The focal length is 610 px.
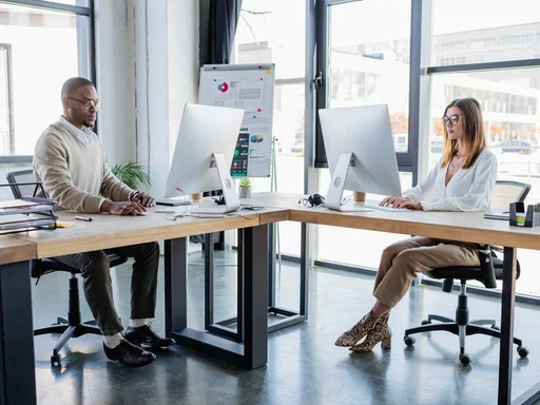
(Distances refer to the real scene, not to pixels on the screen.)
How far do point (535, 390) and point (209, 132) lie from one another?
70.0 inches

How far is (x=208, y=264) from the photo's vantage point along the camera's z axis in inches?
135

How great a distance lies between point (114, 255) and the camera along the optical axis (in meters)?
3.01

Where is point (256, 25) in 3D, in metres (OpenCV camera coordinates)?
(-0.12, -1.58, 5.46)

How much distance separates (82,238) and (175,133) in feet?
11.0

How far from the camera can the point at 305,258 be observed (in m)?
3.56

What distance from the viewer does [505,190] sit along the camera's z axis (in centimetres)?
332

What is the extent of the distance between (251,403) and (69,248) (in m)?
1.00

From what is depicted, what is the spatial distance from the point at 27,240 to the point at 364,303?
8.32ft

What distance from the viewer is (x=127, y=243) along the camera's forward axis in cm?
226

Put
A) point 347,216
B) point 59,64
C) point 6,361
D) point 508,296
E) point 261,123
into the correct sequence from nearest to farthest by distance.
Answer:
point 6,361 < point 508,296 < point 347,216 < point 261,123 < point 59,64

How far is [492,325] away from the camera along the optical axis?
3.35 meters

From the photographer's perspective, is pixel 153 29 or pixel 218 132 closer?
pixel 218 132

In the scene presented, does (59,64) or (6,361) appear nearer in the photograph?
(6,361)

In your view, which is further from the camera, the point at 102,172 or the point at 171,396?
the point at 102,172

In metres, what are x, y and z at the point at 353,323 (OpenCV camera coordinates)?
(0.49, 0.71, 3.63)

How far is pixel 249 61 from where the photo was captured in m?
5.57

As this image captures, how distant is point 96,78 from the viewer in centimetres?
542

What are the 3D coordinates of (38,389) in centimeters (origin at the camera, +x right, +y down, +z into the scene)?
(-100, 81, 264)

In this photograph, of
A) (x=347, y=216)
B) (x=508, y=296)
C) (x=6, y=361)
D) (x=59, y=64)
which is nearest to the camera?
(x=6, y=361)

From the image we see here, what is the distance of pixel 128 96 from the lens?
5.58m

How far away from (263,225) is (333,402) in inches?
33.0

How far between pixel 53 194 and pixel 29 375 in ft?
3.35
